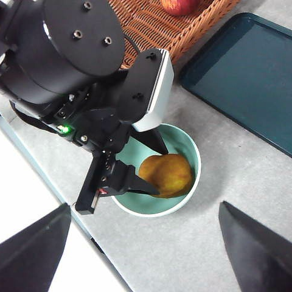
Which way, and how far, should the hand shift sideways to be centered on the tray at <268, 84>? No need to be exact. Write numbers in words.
right: one hundred seventy-three millimetres
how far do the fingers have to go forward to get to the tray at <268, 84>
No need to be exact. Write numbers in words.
two hundred eighty-five millimetres
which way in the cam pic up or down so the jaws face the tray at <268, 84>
up
